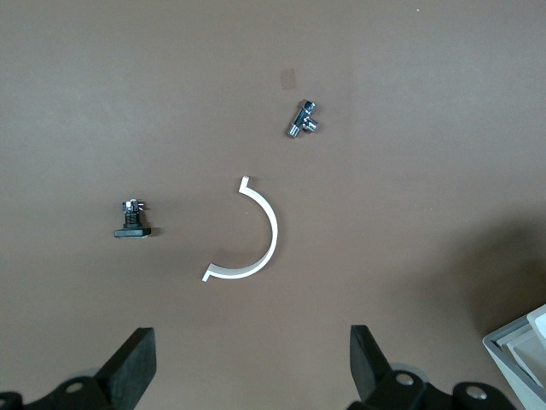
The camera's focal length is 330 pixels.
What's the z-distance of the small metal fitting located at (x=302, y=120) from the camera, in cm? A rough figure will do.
~51 cm.
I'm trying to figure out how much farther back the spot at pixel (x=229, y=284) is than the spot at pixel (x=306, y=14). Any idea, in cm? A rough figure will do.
~10 cm.
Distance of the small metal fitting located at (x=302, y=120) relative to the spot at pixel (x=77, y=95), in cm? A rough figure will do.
~37 cm.
